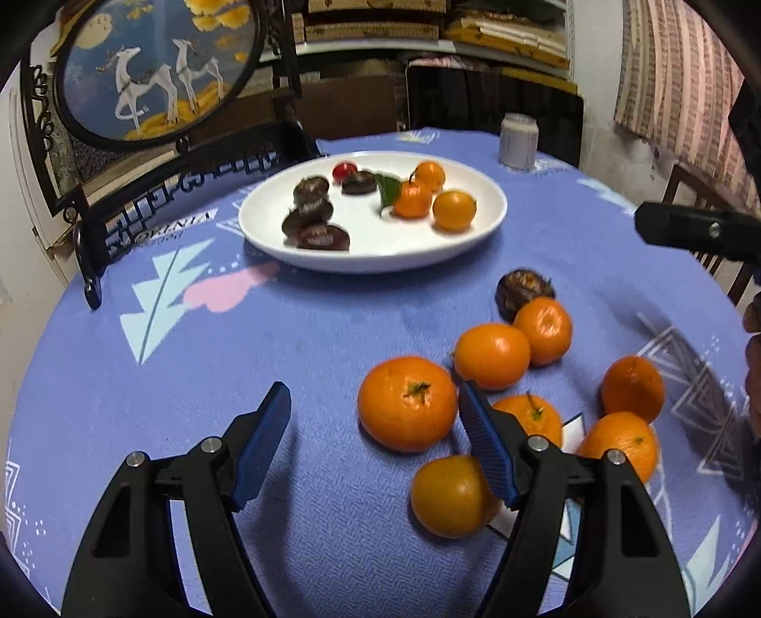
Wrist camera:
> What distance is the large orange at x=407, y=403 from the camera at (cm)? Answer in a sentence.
From where the picture was taken, the large orange at x=407, y=403 is about 11.0 cm away.
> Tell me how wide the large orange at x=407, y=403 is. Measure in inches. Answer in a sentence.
For the large orange at x=407, y=403, the width is 1.7 in.
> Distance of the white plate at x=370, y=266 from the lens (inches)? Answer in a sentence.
The estimated depth of the white plate at x=370, y=266 from the camera is 7.3 in.
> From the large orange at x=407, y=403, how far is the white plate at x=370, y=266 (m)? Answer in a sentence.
The real-world distance between the large orange at x=407, y=403 and the white plate at x=370, y=266 is approximately 0.100 m.
